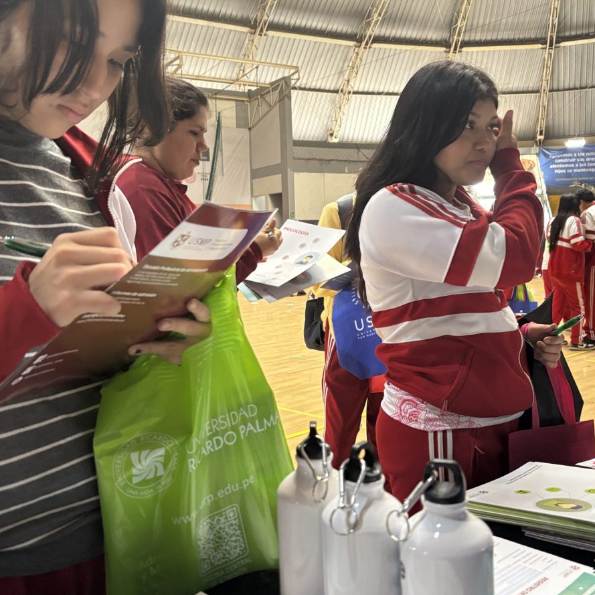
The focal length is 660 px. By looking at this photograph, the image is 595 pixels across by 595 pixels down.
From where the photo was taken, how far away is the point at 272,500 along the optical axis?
2.65 ft

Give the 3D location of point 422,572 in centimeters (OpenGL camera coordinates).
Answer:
(10, -22, -52)

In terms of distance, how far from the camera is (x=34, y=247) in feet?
2.12

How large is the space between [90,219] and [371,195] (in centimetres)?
68

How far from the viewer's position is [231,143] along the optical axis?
15378mm

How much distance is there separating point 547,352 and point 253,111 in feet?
48.8

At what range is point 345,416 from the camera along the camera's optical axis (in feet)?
7.72

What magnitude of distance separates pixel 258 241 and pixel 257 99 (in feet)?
48.1

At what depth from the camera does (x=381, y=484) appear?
59 cm

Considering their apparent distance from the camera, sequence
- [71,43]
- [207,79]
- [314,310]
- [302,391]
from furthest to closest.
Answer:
[207,79] > [302,391] > [314,310] > [71,43]

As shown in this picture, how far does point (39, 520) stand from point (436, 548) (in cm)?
54

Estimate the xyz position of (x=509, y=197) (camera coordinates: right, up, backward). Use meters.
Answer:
(0.43, 0.20, -1.35)

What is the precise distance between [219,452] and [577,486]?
0.62m

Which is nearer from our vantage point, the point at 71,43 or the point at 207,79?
the point at 71,43

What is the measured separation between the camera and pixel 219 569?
796 mm

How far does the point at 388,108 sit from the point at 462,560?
60.2 feet

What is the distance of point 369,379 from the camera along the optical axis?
7.65ft

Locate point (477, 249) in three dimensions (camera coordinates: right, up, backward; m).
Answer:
(0.32, 0.09, -1.19)

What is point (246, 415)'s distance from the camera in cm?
79

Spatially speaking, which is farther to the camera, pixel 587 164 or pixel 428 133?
pixel 587 164

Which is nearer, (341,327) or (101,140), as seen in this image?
(101,140)

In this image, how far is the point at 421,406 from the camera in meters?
1.32

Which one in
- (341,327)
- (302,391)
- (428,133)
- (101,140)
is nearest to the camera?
(101,140)
